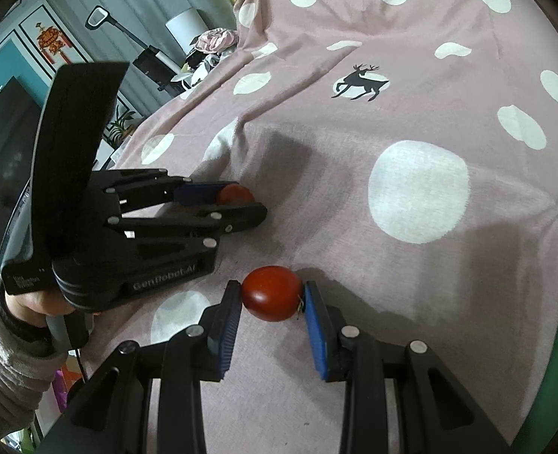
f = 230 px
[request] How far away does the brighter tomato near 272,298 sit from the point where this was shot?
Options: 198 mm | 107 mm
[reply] 107 mm
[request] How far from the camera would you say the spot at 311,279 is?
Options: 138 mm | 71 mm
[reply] 138 mm
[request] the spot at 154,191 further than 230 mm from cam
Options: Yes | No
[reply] No
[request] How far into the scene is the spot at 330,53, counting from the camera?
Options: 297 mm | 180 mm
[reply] 297 mm
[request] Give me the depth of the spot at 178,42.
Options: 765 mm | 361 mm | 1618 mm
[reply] 765 mm
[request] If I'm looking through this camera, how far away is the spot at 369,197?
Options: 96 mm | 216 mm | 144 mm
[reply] 144 mm
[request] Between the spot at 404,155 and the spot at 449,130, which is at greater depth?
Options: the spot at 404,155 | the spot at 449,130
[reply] the spot at 449,130
